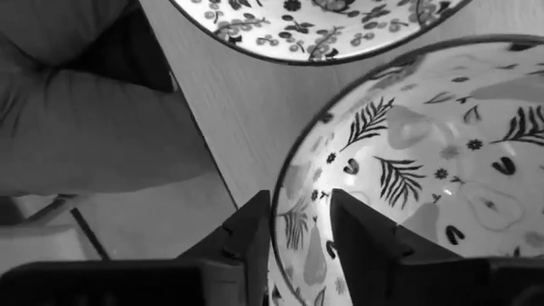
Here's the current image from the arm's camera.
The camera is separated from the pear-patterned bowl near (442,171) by 13.1 cm.
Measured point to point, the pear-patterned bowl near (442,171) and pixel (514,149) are 2.9 cm apart.
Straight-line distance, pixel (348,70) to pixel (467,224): 9.5 cm.
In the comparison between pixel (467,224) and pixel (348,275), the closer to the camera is pixel (348,275).
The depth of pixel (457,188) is 13.2 cm.
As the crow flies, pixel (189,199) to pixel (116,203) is 35.5 cm.
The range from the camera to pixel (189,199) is 103.7 cm.
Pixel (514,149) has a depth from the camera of 11.9 cm.
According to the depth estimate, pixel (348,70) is 12.7 cm from the camera.
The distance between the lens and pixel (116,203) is 113.7 cm.
